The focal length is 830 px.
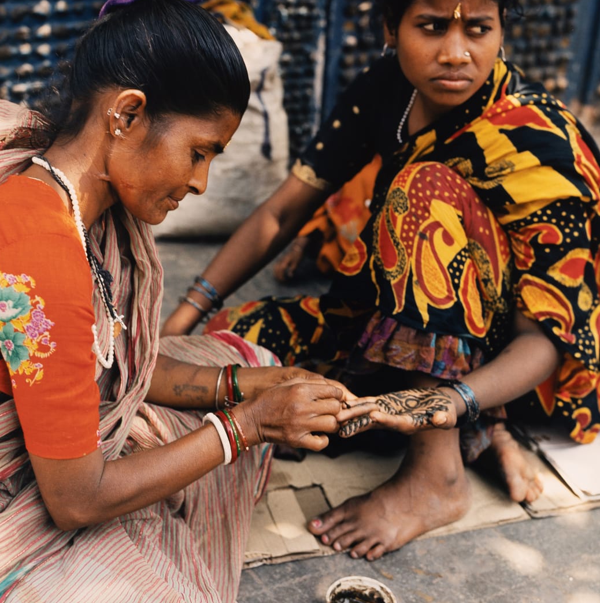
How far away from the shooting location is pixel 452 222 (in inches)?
89.7

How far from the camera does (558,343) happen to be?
2.34m

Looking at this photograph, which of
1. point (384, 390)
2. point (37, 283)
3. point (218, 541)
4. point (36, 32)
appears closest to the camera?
point (37, 283)

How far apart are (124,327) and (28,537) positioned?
19.4 inches

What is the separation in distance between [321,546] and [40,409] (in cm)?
104

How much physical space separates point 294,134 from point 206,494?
2.81 metres

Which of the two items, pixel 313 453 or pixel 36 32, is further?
pixel 36 32

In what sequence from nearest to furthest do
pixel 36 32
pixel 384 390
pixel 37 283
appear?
pixel 37 283 < pixel 384 390 < pixel 36 32

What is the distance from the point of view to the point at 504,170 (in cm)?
232

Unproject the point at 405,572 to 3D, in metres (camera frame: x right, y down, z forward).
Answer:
(0.28, 0.73, 2.21)

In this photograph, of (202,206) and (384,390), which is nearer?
(384,390)

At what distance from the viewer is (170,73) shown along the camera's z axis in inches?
61.9

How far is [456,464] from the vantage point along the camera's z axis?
236 cm

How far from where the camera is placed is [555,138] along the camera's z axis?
2.32 m

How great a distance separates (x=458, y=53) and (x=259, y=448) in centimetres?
120

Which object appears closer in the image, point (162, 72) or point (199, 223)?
point (162, 72)

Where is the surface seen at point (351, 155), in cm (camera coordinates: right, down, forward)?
(17, -49, 280)

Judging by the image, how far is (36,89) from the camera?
12.1ft

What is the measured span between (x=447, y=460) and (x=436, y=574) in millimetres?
317

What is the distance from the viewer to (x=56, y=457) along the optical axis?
156 cm

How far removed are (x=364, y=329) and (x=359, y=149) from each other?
681mm

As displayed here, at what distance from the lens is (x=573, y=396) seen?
8.56 feet

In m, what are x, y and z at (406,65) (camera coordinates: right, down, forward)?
(0.31, -0.68, 2.39)
